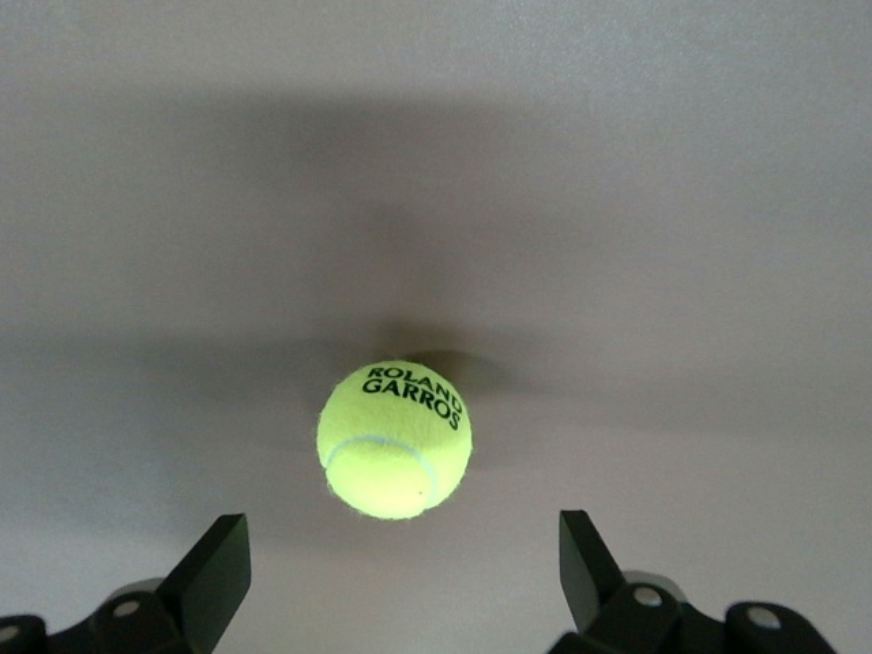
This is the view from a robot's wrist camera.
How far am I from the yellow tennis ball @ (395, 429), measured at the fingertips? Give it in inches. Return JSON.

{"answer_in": 1.8}

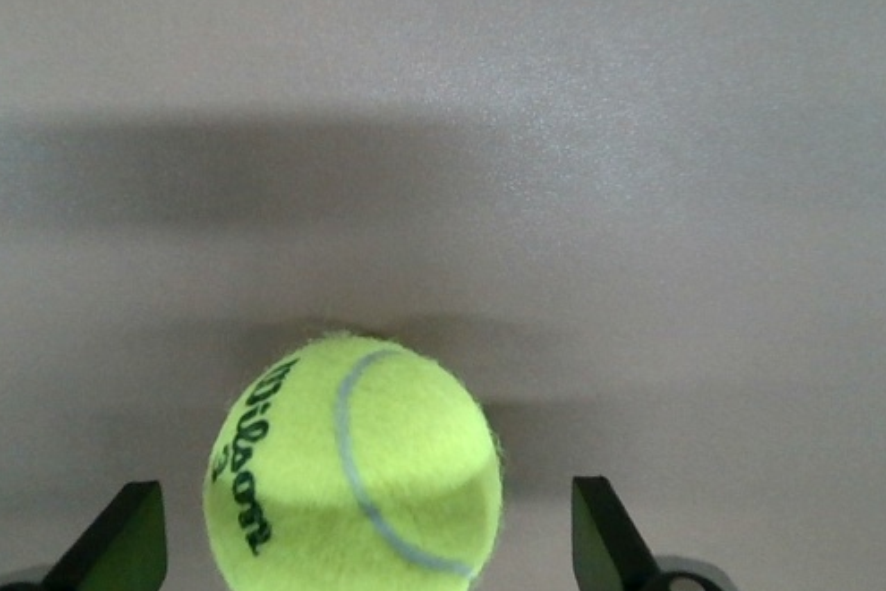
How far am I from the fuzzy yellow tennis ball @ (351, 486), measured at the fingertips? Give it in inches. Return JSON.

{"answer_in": 1.2}

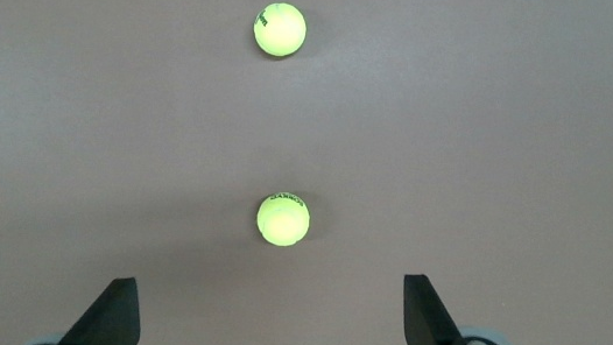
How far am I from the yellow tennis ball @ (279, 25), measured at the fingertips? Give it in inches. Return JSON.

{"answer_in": 17.1}

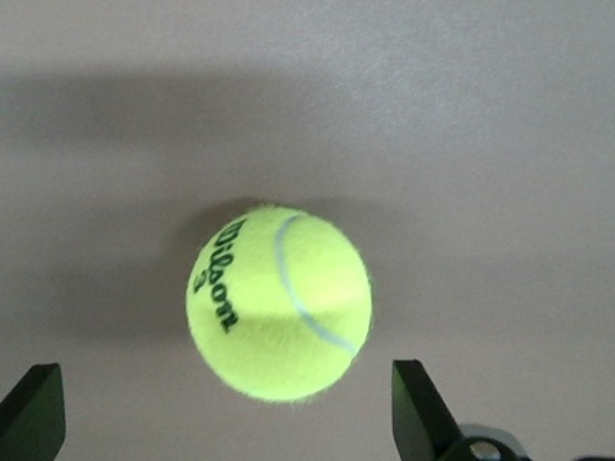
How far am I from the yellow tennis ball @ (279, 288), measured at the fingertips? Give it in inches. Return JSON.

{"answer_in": 1.3}

